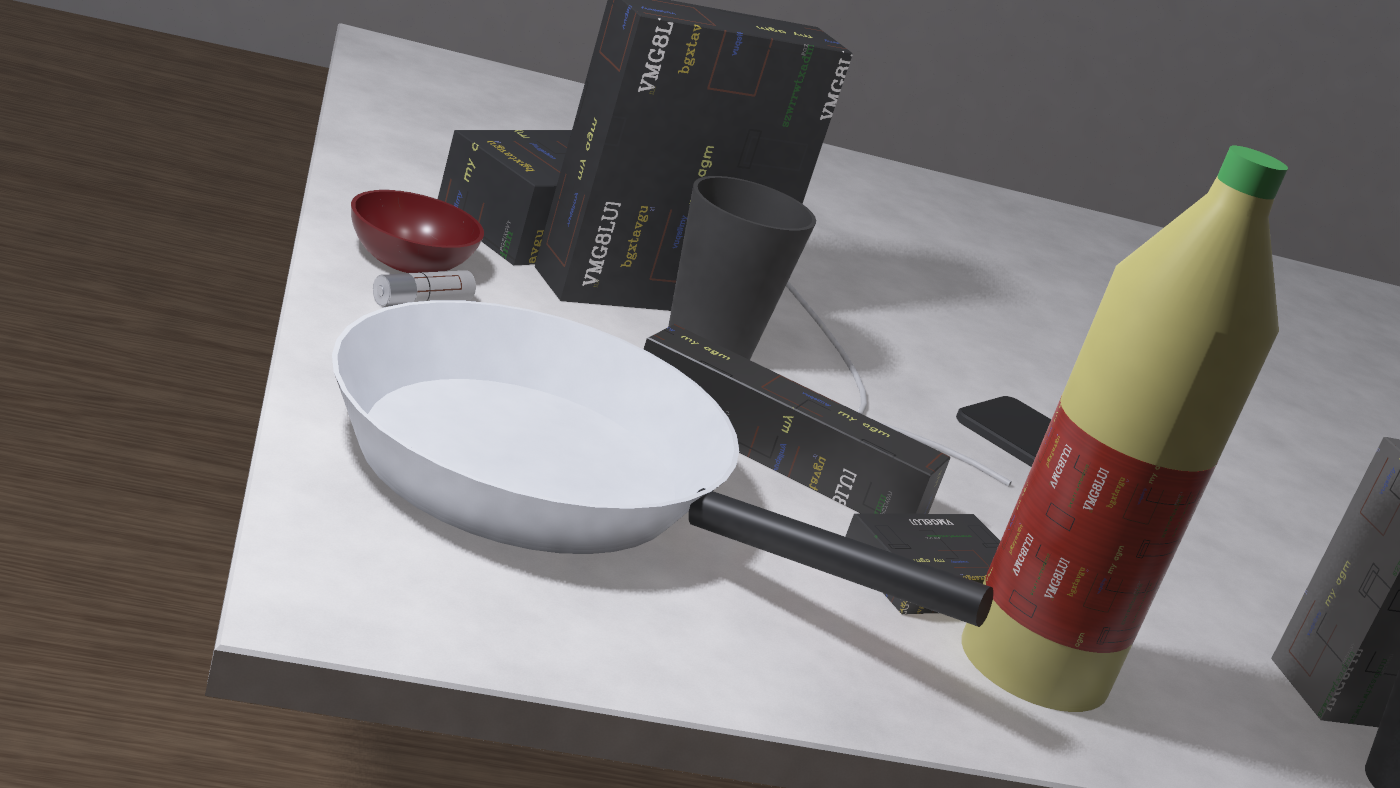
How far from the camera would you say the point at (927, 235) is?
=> 1.68 m
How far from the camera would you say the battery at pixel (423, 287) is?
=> 1.21 m
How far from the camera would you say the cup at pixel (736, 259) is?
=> 1.23 m
